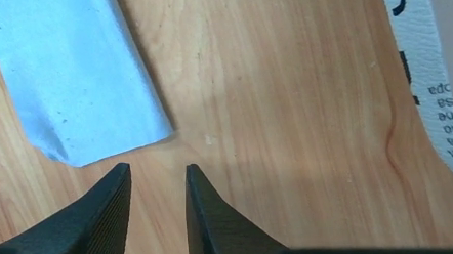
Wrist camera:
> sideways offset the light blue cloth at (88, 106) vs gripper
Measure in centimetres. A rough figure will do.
The left-right offset of the light blue cloth with respect to the end effector is 3 centimeters left.
